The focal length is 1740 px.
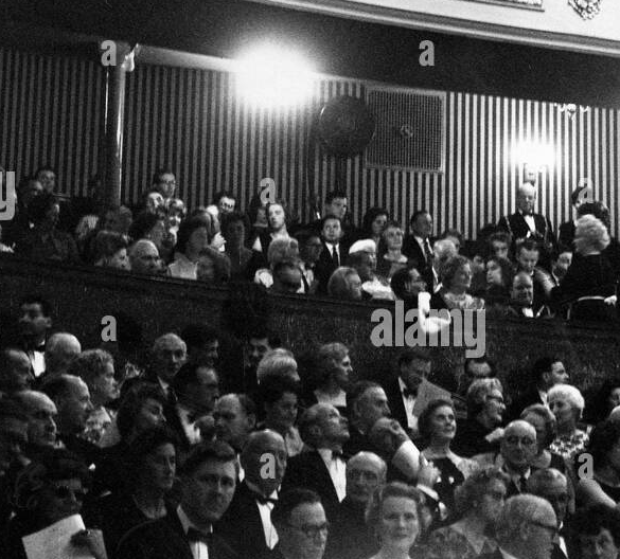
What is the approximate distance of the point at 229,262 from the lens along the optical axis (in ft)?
15.7

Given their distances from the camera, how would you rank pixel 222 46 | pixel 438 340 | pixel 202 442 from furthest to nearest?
pixel 222 46 → pixel 438 340 → pixel 202 442

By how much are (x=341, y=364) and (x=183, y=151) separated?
2150 mm

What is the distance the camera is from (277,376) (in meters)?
4.15

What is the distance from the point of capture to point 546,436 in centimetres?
437

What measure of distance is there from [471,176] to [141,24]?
1344 mm

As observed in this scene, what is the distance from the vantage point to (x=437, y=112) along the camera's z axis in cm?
640

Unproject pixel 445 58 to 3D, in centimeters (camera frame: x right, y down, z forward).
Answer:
(48, -78, 620)

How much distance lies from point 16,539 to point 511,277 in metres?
1.97

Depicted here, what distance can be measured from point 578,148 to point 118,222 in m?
2.54

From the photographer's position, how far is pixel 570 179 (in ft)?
22.1

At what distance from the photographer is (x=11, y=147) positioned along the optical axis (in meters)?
5.68

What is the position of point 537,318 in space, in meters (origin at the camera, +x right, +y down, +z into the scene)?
(0.64, 0.11, 4.90)

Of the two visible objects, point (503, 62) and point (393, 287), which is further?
point (503, 62)

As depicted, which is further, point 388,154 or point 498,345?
point 388,154

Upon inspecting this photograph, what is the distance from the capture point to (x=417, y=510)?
4015 mm

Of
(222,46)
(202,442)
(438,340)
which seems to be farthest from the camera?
(222,46)

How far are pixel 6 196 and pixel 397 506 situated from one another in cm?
149

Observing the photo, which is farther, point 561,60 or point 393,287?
point 561,60

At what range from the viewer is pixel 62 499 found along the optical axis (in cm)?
370

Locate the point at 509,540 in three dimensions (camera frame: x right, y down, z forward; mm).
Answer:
(471, 618, 4082)

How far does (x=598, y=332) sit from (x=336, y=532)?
1.36 metres

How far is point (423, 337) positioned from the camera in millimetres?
4637
